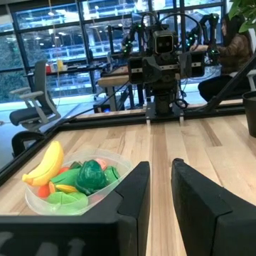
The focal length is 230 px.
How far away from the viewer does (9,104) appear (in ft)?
15.718

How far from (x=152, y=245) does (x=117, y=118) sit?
0.540 m

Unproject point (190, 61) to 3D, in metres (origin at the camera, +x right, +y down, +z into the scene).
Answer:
(0.148, -0.157, 0.542)

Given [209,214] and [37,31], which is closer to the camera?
[209,214]

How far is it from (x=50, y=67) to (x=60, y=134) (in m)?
3.924

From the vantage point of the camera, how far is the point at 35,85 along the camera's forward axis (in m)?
2.843

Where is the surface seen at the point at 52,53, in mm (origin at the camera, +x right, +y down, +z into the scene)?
(-1434, -1425, 4485)

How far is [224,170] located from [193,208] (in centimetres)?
40.4

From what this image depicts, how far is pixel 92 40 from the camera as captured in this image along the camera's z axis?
4.345 meters

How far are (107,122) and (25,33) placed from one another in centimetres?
444.5

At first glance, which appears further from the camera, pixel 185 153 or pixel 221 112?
pixel 221 112

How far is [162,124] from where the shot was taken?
73.0 centimetres

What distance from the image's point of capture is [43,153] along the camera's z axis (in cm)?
64.1

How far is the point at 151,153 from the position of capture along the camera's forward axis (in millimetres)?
548

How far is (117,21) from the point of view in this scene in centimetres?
423.3

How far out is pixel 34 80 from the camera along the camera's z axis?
2.863 m

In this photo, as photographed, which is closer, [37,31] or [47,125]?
[47,125]

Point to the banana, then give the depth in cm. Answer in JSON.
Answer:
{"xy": [46, 165], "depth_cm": 40.3}
